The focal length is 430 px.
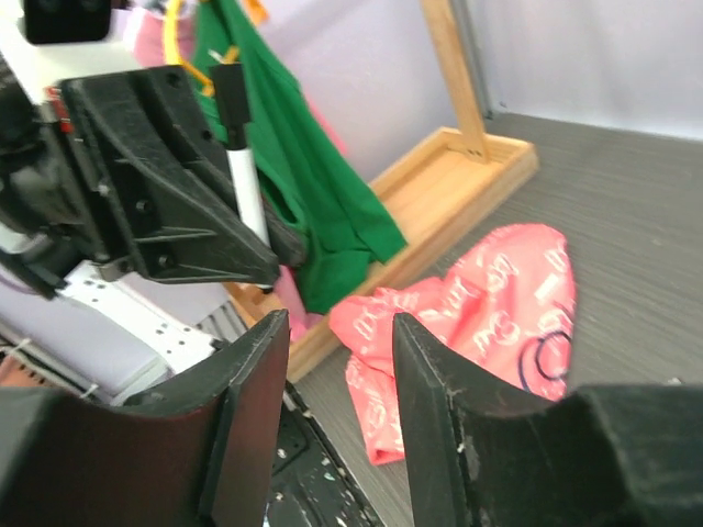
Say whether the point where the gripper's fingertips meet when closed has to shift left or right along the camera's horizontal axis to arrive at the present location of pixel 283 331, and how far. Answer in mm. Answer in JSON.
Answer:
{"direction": "left", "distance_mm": 18}

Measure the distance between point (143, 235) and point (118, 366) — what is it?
2.366 feet

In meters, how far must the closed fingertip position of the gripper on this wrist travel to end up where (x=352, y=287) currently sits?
0.56

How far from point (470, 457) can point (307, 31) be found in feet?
2.68

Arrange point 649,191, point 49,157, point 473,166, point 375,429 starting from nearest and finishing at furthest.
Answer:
1. point 49,157
2. point 375,429
3. point 649,191
4. point 473,166

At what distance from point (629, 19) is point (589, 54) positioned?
0.09 meters

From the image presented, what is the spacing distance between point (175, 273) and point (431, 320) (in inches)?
14.56

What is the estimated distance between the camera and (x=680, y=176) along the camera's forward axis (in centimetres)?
62.0

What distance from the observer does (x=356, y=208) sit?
722 mm

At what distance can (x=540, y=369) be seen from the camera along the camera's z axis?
18.97 inches

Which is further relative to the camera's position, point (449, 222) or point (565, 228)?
point (449, 222)

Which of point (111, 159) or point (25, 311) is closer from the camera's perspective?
point (111, 159)

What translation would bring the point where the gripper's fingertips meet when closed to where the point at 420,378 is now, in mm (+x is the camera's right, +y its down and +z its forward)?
(19, 7, -52)

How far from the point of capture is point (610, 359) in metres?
0.48

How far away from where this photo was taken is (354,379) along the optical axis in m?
0.57

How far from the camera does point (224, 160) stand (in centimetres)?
21.4

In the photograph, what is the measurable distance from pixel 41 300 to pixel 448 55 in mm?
784

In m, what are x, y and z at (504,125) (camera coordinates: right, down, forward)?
(0.337, -0.302, 0.909)

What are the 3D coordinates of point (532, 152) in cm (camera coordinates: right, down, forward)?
(32.0, -20.0, 73.6)

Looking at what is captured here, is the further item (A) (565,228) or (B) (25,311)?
(B) (25,311)

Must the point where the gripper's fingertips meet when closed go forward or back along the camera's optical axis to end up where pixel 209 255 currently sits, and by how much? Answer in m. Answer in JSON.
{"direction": "forward", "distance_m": 0.057}

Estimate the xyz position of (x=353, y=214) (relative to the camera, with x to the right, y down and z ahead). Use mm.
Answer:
(13, -91, 730)

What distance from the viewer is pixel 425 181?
872 mm

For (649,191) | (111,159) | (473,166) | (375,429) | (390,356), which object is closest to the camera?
(111,159)

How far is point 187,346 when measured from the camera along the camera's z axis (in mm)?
527

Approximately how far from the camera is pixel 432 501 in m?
0.09

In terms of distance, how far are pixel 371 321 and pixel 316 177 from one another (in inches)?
10.48
